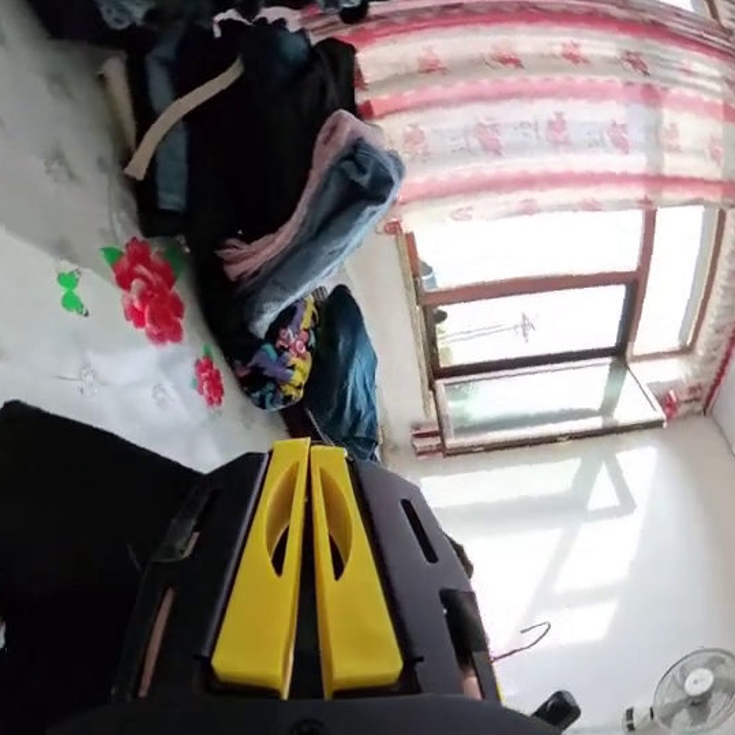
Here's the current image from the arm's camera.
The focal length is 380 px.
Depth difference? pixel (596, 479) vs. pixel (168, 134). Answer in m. 1.89 m.
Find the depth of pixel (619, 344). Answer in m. 2.63 m.
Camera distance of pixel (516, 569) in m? 2.07 m.
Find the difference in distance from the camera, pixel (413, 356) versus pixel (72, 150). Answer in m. 2.04 m.
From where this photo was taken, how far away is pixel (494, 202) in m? 1.81 m.
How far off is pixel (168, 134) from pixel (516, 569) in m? 2.55 m.
